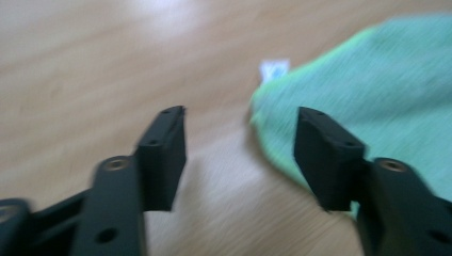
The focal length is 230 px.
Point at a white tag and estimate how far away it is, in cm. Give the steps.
Pixel: (275, 67)
Edges: (260, 72), (288, 70)
Size in pixels = √((288 - 260)² + (72 - 70)²) = 28 px
Real size ≈ 2.0 cm
Depth = focal length · real size / size in pixels = 230 · 2.0 / 28 = 16.4 cm
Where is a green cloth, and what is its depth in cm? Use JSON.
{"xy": [391, 109], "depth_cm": 11.9}
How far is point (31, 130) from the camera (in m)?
0.141
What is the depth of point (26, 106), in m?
0.149
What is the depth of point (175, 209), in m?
0.123
